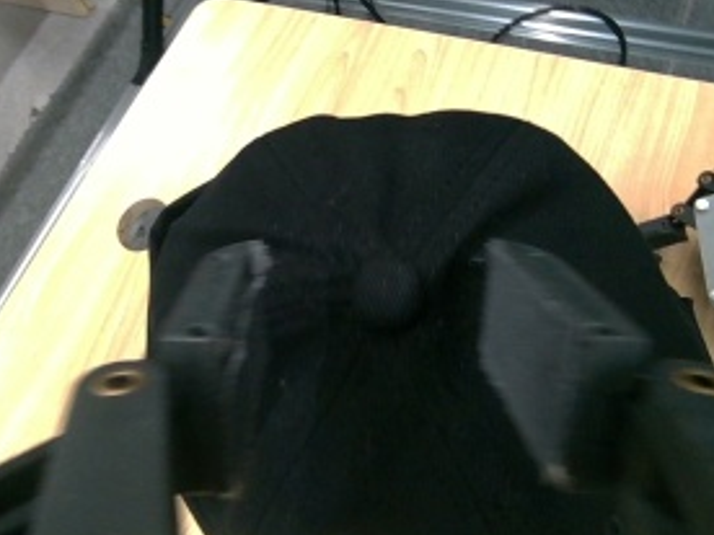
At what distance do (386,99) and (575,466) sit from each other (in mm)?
420

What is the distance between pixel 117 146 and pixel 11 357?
0.674 feet

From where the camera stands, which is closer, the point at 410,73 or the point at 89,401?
the point at 89,401

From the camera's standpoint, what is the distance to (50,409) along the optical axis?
0.414 meters

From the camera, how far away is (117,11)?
57.29 inches

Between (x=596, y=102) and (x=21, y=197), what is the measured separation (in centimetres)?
131.4

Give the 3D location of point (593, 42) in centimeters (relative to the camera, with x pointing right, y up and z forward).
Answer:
(49.2, 47.1, 119.5)

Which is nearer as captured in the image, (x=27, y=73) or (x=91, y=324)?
(x=91, y=324)

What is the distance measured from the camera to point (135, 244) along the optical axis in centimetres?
45.7

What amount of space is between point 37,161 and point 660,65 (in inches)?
55.81

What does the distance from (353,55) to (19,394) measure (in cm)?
39.4

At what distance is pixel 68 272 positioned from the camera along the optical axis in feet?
1.500

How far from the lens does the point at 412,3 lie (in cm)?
132.3

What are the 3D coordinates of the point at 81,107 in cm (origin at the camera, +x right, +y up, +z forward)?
(-70.3, 40.9, 137.1)

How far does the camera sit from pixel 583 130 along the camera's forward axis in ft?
1.390

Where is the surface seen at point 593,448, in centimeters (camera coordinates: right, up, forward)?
(3.2, -2.5, 7.9)

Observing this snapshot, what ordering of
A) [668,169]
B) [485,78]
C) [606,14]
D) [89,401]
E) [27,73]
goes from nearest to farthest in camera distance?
[89,401] < [668,169] < [485,78] < [606,14] < [27,73]

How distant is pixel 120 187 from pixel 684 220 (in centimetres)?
42.7

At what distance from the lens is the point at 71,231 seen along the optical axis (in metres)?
0.472

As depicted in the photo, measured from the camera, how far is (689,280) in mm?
369

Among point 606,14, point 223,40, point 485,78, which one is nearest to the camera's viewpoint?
point 485,78

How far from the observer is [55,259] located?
0.464m
